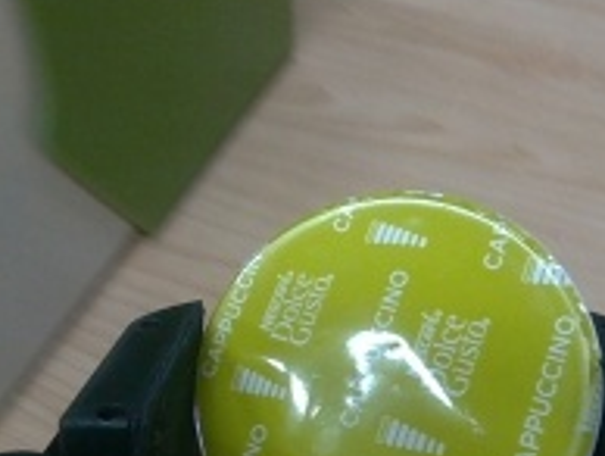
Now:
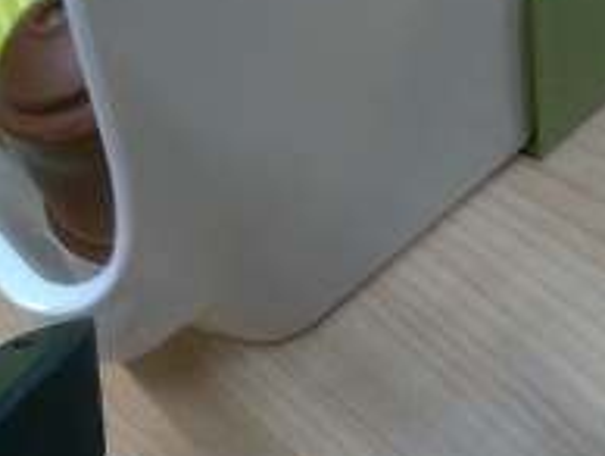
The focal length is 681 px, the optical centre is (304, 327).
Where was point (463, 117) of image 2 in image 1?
[43, 243]
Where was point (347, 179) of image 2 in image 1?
out of view
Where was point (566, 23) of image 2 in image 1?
[104, 150]
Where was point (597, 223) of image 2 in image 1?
[206, 281]
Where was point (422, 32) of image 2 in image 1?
out of view
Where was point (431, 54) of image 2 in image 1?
out of view
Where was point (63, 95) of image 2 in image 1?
out of view
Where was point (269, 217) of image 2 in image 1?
out of view
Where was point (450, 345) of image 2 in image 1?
hidden
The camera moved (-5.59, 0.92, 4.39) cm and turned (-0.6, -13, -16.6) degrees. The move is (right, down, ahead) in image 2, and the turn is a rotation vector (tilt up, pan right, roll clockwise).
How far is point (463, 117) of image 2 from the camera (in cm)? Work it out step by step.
Same point in image 1: (43, 243)
Lens distortion: small
Without the rotation = (43, 243) rotated by (0.6, 13, 16.6) degrees = (240, 195)
Disparity in x = 240 - 463 = -223 px
Pixels from centre = 240 - 304 = -64 px
Depth = (focal length * move right - pixels from centre * move ahead) / disparity = (681 * (-5.59) - (-64) * 4.39) / (-223) = (-3806.79 - (-280.96)) / (-223) = -3525.83 / (-223) = 15.8 cm
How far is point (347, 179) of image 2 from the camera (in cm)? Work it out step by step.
Same point in image 1: out of view, so can't triangulate
Depth by eye ≈ 13.7 cm
